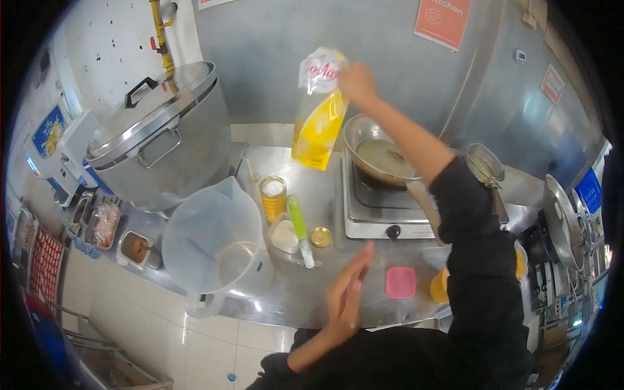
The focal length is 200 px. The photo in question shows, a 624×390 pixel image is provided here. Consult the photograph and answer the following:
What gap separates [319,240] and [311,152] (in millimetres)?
296

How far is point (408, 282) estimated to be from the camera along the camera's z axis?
52.1cm

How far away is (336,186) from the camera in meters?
0.803

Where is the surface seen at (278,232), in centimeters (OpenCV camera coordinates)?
(-9.3, 8.7, 53.9)

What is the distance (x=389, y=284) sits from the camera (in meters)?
0.523

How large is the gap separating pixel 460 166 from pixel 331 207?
0.614 m

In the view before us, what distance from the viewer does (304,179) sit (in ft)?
3.007

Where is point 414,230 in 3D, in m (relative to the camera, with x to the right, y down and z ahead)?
(0.322, 0.094, 0.565)

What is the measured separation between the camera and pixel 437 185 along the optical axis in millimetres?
219

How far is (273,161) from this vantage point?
3.056ft

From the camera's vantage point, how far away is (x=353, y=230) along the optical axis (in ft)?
1.826

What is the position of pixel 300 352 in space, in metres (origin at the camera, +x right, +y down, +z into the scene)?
(-0.019, 0.254, 0.262)

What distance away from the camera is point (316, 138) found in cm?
39.8

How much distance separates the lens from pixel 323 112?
1.235 ft
